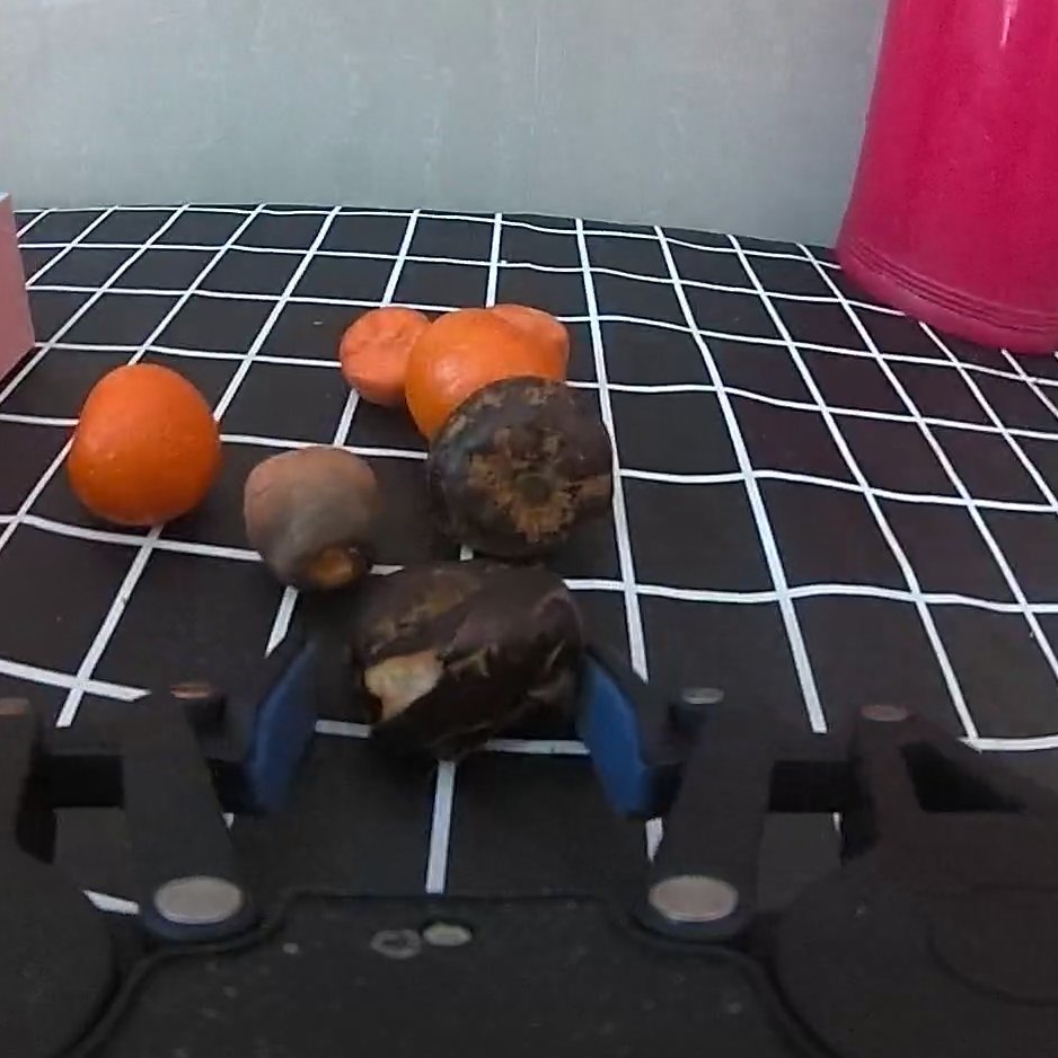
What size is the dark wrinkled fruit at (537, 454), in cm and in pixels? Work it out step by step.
True span ≈ 4.4 cm
Edge pixels: (440, 526), (594, 412)
Span in the image = √((594 − 440)² + (526 − 412)²) = 192 px
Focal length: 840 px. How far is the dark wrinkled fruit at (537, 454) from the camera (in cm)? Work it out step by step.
Distance from the camera = focal length × true span ÷ span in the image = 840 × 4.4 ÷ 192 = 19.3 cm
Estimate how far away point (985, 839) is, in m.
0.056
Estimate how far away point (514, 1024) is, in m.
0.045
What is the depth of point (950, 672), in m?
0.171
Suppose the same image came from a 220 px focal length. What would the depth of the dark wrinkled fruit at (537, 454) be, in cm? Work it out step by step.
Distance from the camera = focal length × true span ÷ span in the image = 220 × 4.4 ÷ 192 = 5.0 cm
